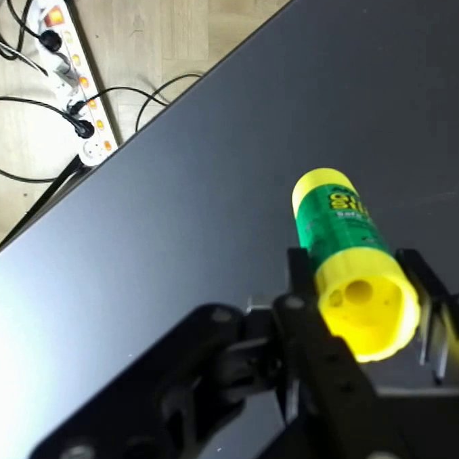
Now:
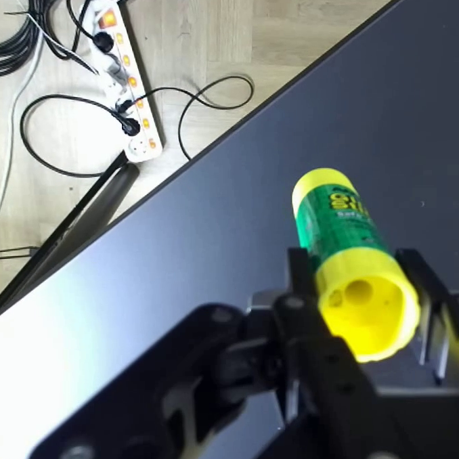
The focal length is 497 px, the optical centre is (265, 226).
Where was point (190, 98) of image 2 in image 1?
[146, 98]
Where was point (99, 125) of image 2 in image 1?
[51, 128]
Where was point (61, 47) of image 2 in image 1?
[5, 47]
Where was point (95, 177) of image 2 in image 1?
[49, 181]
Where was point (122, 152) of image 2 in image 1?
[77, 156]
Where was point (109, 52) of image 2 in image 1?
[57, 51]
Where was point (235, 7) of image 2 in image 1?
[189, 2]
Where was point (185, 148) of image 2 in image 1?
hidden
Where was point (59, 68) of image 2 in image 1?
[7, 69]
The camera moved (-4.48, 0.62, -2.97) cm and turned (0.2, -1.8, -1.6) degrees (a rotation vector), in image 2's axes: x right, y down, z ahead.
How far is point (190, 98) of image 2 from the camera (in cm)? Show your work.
In image 1: (146, 98)
Lens distortion: small
Corrected for the turn = (146, 98) rotated by (-0.2, 1.8, 1.6) degrees = (166, 98)
Shift in x = 166 - 190 = -24 px
Pixels from centre = 166 - 265 = -99 px
Depth = (focal length * move right - pixels from centre * move ahead) / shift = (497 * (-4.48) - (-99) * (-2.97)) / (-24) = (-2226.56 - 294.03) / (-24) = -2520.59 / (-24) = 105.0 cm
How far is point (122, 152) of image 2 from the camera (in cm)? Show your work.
In image 1: (77, 156)
Lens distortion: small
Corrected for the turn = (77, 156) rotated by (-0.2, 1.8, 1.6) degrees = (97, 154)
Shift in x = 97 - 122 = -25 px
Pixels from centre = 97 - 265 = -168 px
Depth = (focal length * move right - pixels from centre * move ahead) / shift = (497 * (-4.48) - (-168) * (-2.97)) / (-25) = (-2226.56 - 498.96) / (-25) = -2725.52 / (-25) = 109.0 cm
